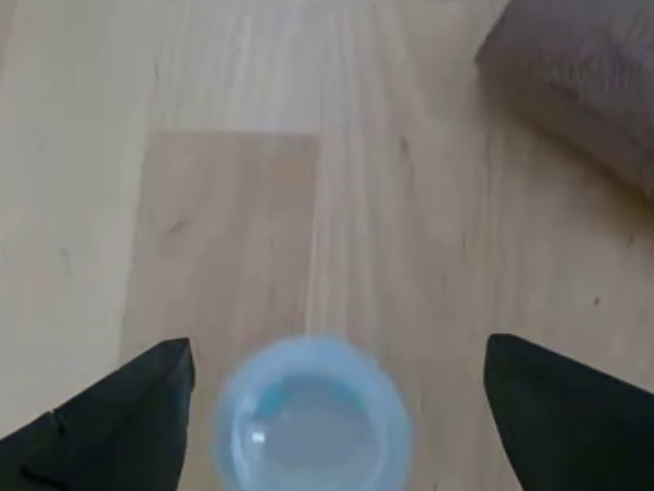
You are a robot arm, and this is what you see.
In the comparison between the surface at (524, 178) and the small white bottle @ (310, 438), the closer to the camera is the small white bottle @ (310, 438).
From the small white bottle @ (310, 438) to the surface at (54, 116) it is one hundred ten millimetres.
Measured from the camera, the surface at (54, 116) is one hundred fifty-nine millimetres away.
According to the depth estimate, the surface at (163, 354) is ninety-five millimetres from the camera.
